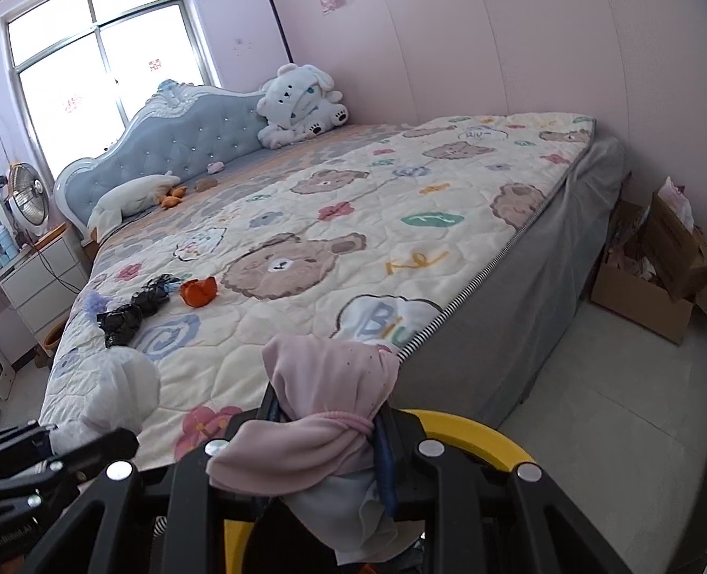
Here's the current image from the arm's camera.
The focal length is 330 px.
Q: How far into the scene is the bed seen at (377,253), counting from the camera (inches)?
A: roughly 18.8 inches
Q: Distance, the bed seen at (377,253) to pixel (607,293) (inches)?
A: roughly 40.6 inches
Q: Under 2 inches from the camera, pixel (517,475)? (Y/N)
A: N
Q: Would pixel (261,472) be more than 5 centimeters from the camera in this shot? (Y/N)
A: Y
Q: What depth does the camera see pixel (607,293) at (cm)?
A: roughly 96.3 centimeters
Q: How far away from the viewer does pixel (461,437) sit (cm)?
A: roughly 24.6 centimeters
